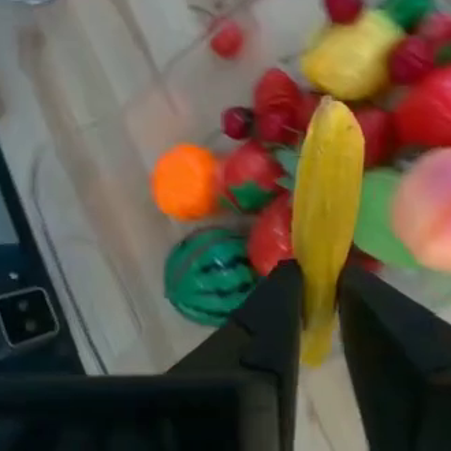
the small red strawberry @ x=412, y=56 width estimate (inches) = 0.9
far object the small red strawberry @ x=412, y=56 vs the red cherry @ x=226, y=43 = red cherry
